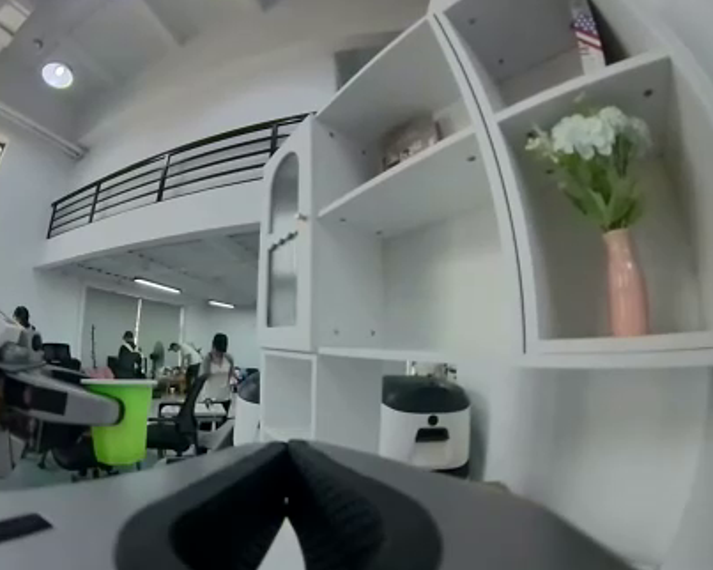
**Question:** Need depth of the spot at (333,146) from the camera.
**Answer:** Approximately 0.72 m

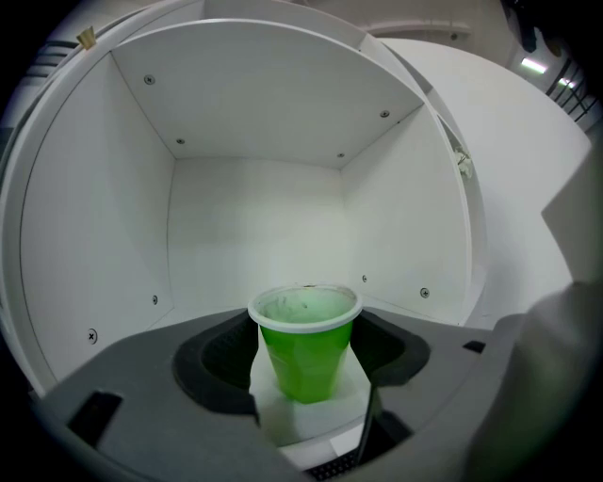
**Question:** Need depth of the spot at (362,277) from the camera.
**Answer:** Approximately 0.28 m

